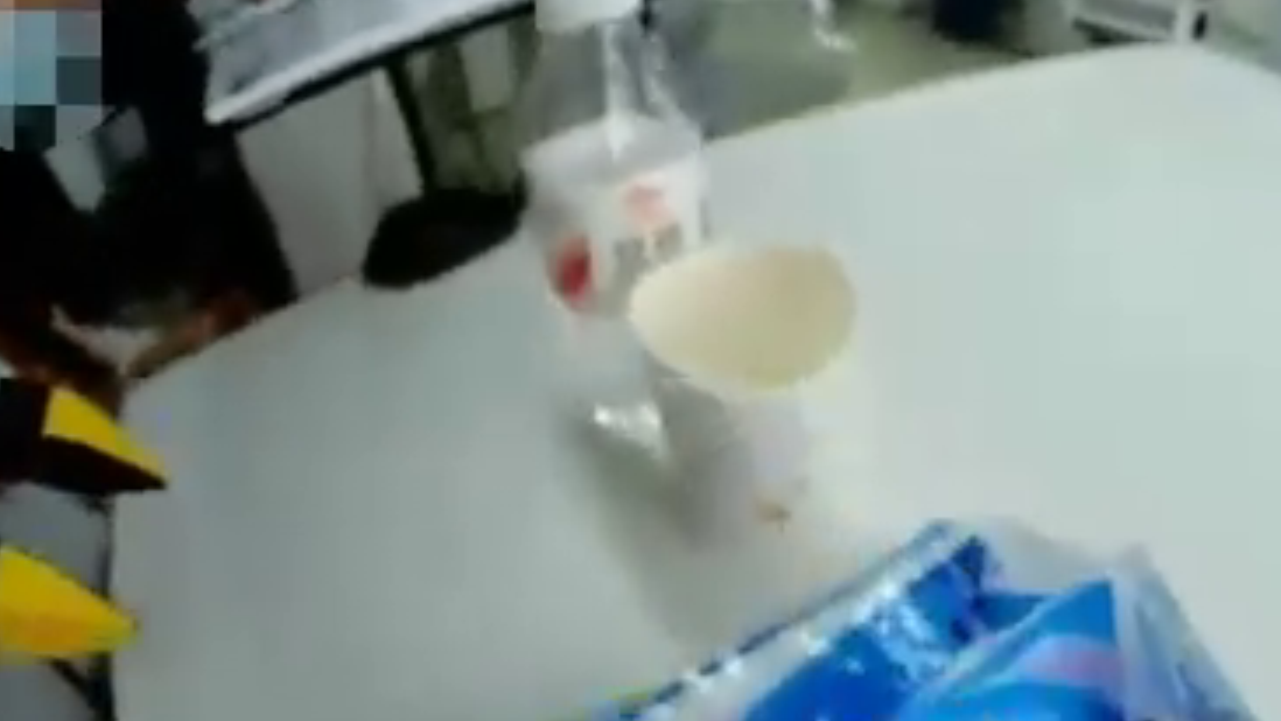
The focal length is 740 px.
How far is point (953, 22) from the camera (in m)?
3.043
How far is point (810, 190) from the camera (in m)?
0.433
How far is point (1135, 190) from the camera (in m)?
0.429
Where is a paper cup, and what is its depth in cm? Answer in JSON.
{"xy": [740, 327], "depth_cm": 21.2}
